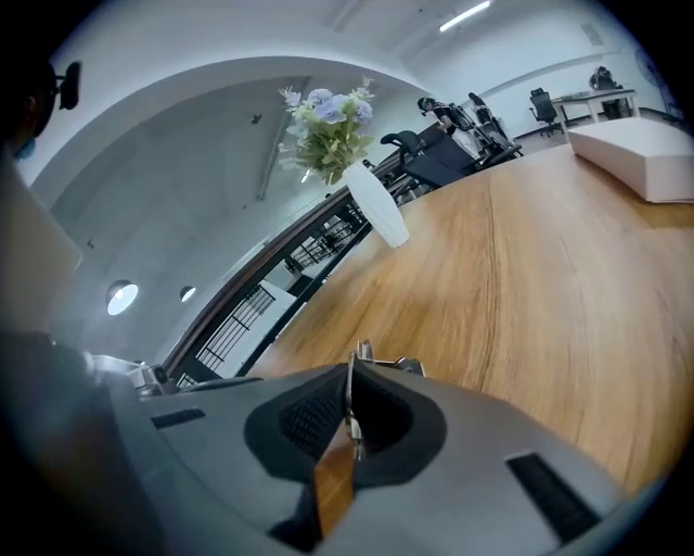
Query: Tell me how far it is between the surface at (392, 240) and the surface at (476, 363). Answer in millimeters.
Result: 315 mm
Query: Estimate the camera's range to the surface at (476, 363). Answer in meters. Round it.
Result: 0.11 m
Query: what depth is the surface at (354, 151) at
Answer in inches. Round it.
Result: 11 in
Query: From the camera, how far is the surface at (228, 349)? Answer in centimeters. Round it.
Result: 467 cm
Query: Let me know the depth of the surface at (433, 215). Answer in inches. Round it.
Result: 15 in
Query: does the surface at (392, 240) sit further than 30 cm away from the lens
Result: yes
